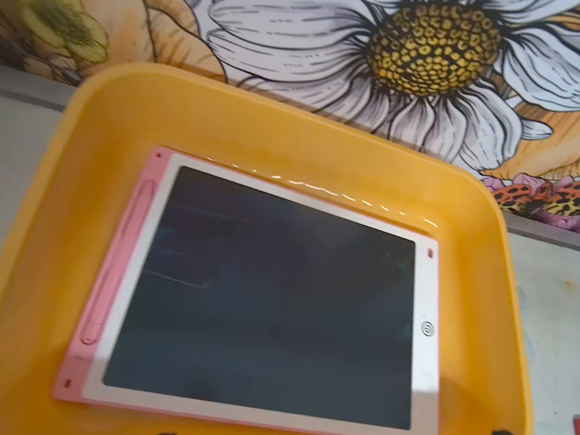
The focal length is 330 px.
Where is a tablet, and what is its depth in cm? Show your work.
Position in the image: (260, 314)
Edges: (99, 272), (437, 317)
Size in the image = √((437 − 99)² + (317 − 272)²) = 341 px
Actual size ≈ 28.3 cm
Distance = focal length × actual size / size in the image = 330 × 28.3 / 341 = 27.4 cm
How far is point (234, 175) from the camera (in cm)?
29.8
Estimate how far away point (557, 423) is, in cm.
35.5
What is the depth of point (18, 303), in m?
0.184
